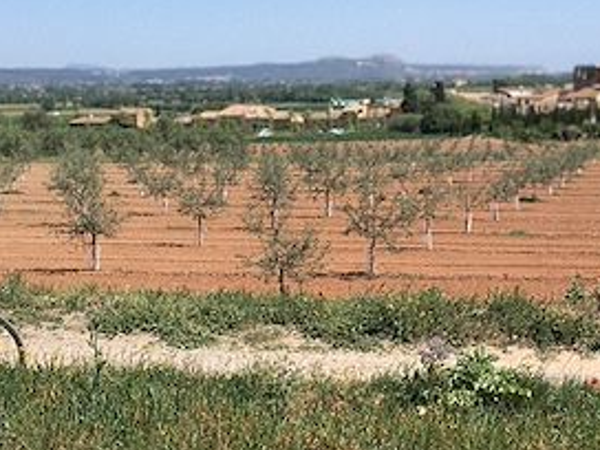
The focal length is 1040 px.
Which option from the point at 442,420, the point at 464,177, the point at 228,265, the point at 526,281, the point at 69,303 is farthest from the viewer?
the point at 464,177

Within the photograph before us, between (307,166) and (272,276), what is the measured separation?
26235mm

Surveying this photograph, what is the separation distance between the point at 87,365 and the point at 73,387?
1055 mm

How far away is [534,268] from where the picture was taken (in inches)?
1108

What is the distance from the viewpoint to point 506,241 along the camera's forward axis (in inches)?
1356

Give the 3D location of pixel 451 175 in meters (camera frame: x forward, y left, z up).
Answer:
(57.67, -8.32, 2.74)

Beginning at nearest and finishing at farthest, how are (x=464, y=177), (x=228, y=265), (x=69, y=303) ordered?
(x=69, y=303)
(x=228, y=265)
(x=464, y=177)

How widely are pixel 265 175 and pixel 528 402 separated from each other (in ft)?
105

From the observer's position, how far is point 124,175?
64.8 m

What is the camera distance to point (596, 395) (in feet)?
26.7

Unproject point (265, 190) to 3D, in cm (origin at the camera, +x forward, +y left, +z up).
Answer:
(3897, 129, 128)

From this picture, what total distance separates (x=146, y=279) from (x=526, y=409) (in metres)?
19.2

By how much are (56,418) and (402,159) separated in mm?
56086

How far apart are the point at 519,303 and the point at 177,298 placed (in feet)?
13.5

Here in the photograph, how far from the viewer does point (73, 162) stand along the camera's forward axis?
4027 centimetres

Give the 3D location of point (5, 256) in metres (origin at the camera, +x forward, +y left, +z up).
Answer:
(31.45, 8.94, -0.97)

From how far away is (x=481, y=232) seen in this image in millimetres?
37245

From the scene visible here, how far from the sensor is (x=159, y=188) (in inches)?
1748

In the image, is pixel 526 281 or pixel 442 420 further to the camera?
pixel 526 281

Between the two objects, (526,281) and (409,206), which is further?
(409,206)

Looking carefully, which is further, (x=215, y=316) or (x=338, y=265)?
(x=338, y=265)

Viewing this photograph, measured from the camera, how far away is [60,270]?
28286mm

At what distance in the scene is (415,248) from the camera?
3281 centimetres
